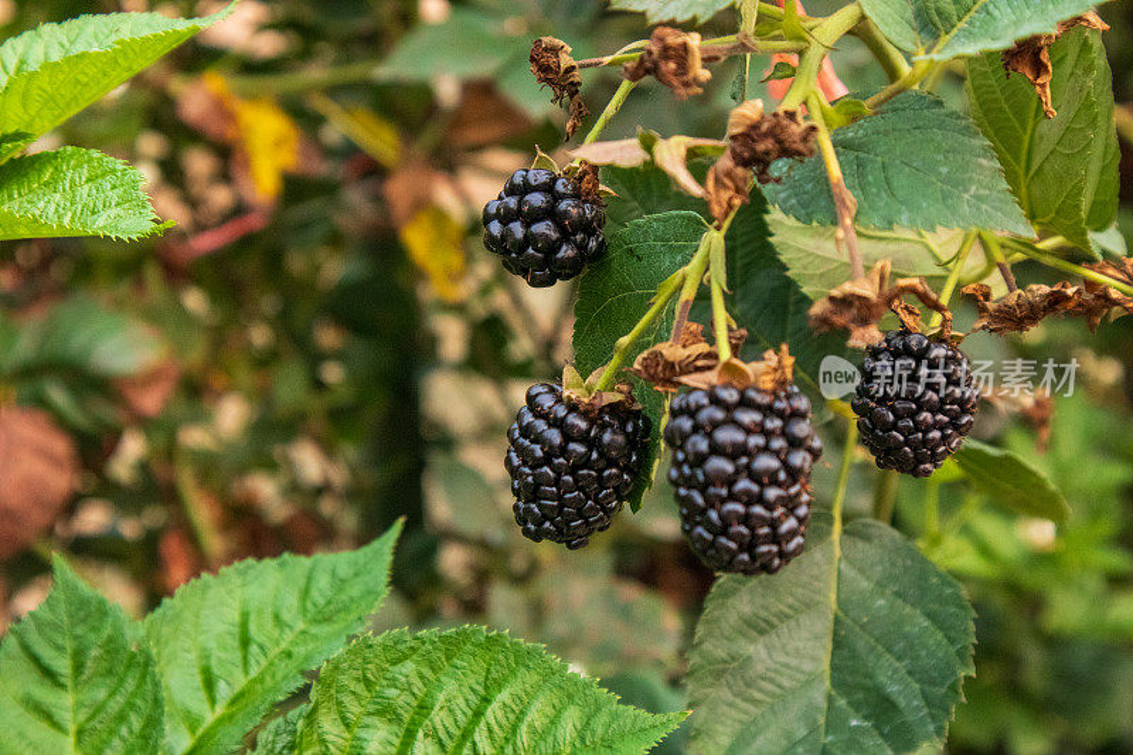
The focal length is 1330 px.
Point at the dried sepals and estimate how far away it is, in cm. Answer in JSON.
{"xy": [874, 306], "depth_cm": 18.9}
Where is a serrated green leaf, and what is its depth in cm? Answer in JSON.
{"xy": [630, 301], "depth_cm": 20.7}
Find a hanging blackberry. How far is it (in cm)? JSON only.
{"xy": [744, 473], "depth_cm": 18.3}
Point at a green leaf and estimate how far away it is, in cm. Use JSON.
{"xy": [466, 700], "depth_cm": 20.1}
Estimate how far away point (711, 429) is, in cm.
18.3
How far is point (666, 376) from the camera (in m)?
0.189
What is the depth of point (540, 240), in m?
0.205
